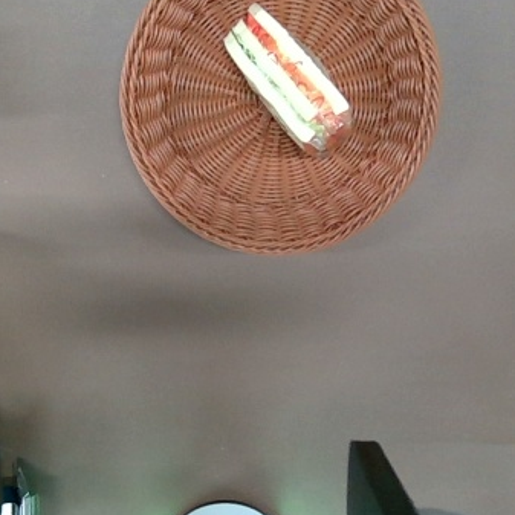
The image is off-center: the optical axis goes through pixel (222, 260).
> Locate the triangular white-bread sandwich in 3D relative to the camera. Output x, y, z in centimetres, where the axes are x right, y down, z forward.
[5.4, -15.2, 49.8]
